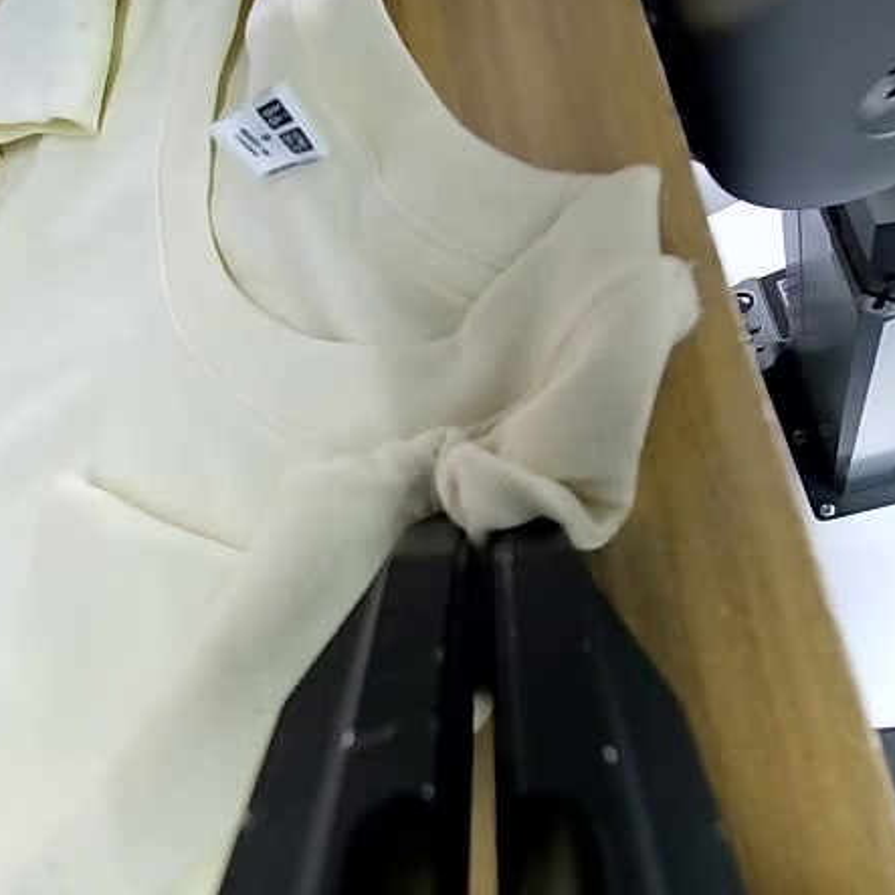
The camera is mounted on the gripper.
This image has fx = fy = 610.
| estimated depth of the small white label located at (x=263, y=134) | 6 inches |
